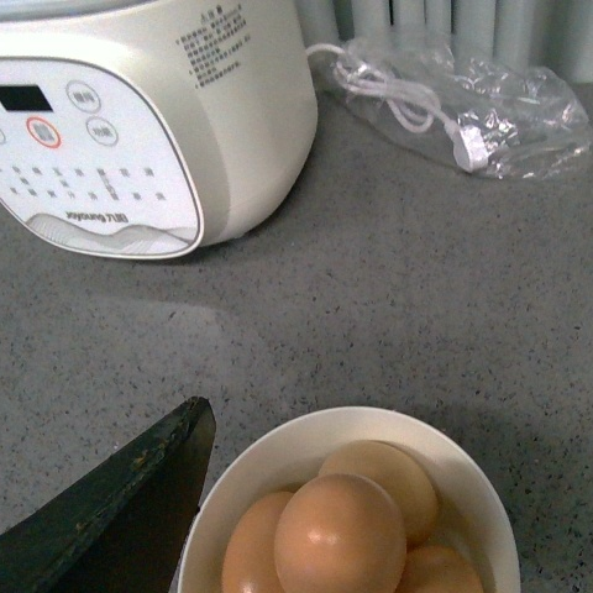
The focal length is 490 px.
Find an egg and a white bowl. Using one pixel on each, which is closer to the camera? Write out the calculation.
Egg: pixel (339, 536), depth: about 14.6 cm
White bowl: pixel (287, 456), depth: about 20.8 cm
Comparison: 14.6 < 20.8
Answer: egg
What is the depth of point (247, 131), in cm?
29.8
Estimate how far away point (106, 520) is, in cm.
6.5
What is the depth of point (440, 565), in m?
0.17
